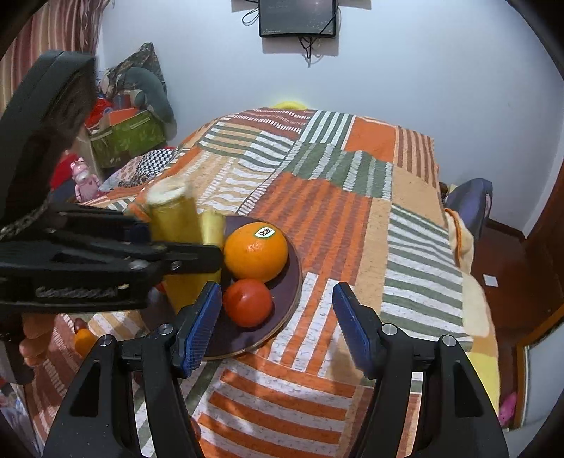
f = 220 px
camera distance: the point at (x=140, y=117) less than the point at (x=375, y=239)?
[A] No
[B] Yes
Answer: A
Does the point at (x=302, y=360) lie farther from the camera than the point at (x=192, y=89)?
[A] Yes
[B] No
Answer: B
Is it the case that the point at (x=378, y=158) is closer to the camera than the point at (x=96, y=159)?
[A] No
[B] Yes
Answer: B
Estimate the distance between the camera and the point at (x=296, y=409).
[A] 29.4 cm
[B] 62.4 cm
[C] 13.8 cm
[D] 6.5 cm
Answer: C
